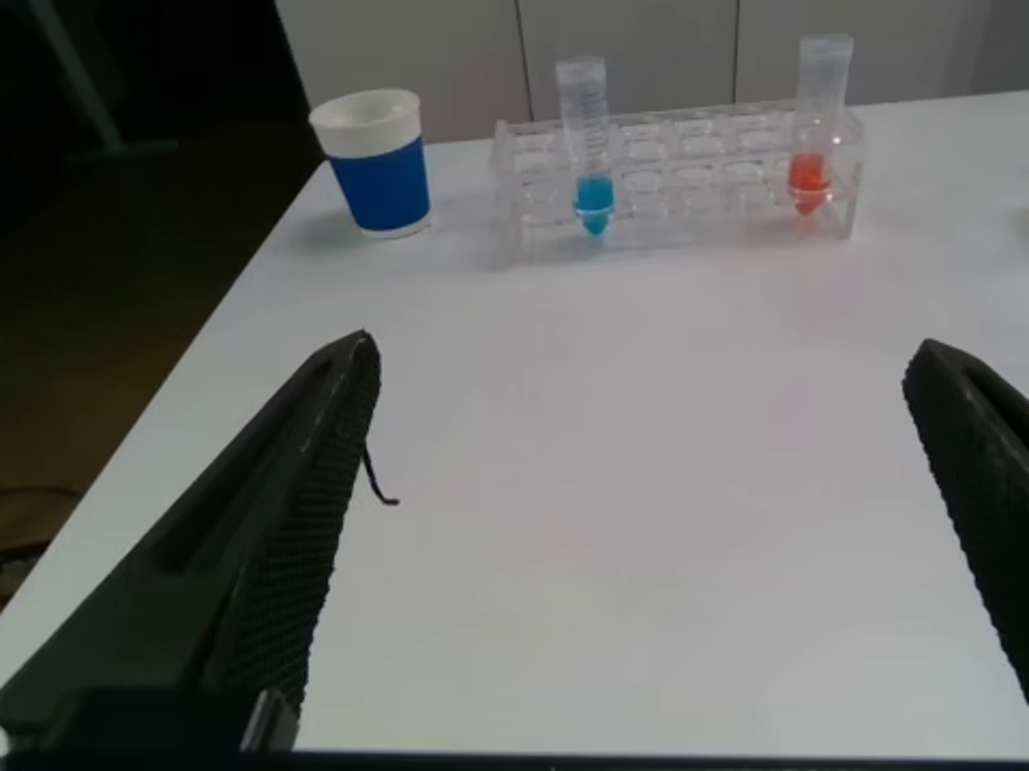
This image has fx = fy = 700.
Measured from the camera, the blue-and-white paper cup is 47 cm away.
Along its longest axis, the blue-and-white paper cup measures 11 cm.
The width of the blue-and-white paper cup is 6 cm.
